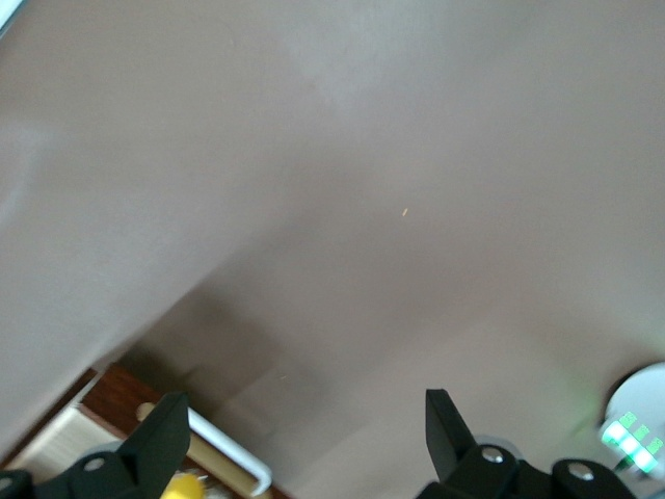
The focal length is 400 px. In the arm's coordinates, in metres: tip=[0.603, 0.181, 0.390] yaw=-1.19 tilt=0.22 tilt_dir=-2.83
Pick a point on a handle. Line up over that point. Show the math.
Handle: pixel (223, 448)
Going straight down, the gripper lands at: (327, 198)
Offset right in the picture ≈ -0.127 m
Offset up in the picture ≈ -0.270 m
Picture right, in the arm's axes = (cos(yaw), sin(yaw)) = (cos(-1.19), sin(-1.19)) = (0.372, -0.928)
Picture up, in the arm's axes = (-sin(yaw), cos(yaw)) = (0.928, 0.372)
Move = offset right × picture right + offset up × picture up = -0.127 × (0.372, -0.928) + (-0.270) × (0.928, 0.372) = (-0.298, 0.017) m
Target = tip + move = (0.603, 0.181) + (-0.298, 0.017) = (0.305, 0.198) m
Length of the move = √((-0.298)² + 0.017²) = 0.298 m
Lined up already (within 0.02 m)? 0.298 ≥ 0.02, so no
